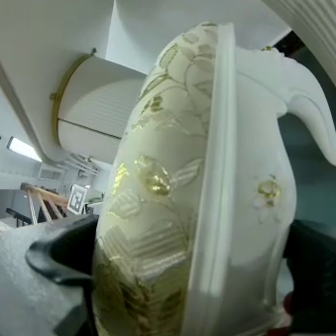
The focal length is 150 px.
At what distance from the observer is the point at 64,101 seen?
0.419 metres

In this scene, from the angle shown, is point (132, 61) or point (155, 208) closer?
point (155, 208)

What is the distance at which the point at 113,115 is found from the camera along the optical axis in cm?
44.8

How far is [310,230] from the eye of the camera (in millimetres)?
59

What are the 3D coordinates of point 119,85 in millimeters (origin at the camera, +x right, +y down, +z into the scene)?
(-162, -256, 429)

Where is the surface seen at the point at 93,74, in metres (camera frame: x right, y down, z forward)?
(-0.251, -0.292, 0.413)

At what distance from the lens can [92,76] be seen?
41.2cm

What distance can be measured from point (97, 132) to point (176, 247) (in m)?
0.484

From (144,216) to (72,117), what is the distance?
1.650 feet

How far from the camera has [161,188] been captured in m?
0.068

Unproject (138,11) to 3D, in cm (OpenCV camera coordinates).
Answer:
(-16.3, -69.2, 46.4)

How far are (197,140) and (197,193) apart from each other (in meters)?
0.025

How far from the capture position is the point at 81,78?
1.332 feet

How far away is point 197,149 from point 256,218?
0.049m

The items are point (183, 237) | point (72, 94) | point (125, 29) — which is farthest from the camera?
point (125, 29)

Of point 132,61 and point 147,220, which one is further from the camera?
point 132,61

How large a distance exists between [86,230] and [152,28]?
0.809 m

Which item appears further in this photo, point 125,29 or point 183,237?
point 125,29

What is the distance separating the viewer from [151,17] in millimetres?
484

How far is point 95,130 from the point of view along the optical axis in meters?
0.461

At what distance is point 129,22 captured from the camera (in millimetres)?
505

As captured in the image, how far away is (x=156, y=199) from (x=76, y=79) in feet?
1.751

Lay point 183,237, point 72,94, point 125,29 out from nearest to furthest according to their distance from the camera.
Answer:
point 183,237
point 72,94
point 125,29
